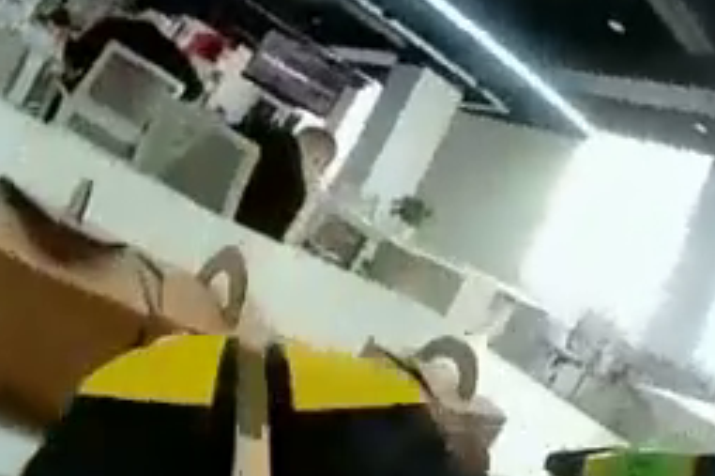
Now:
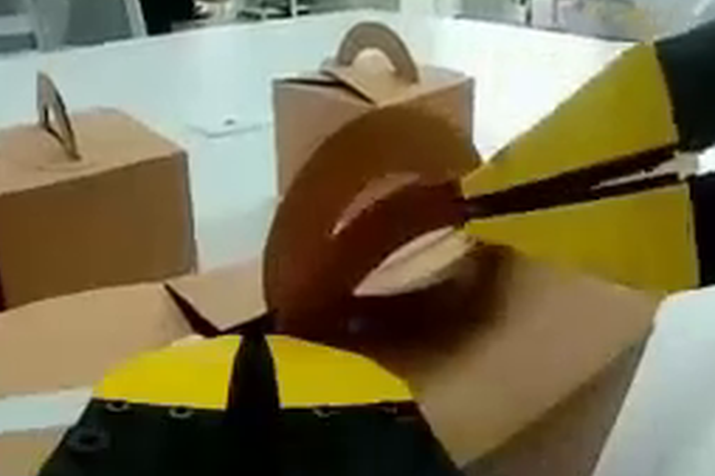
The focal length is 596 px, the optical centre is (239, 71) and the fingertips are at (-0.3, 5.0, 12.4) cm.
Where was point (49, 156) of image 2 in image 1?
[209, 312]
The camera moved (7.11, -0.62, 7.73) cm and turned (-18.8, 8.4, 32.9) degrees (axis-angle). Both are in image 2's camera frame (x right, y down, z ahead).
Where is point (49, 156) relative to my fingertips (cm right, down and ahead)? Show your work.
Match in image 1: (209, 312)
Lens distortion: too large to triangulate
Depth ≈ 26.6 cm
Right of the camera ≈ -8.8 cm
Down from the camera ≈ 4.0 cm
Offset = (right, down, depth) − fingertips = (-8.8, 4.0, 26.6) − (-0.3, 5.0, 12.4) = (-8.5, -1.0, 14.2) cm
Would closing now pinch that exact spot? no
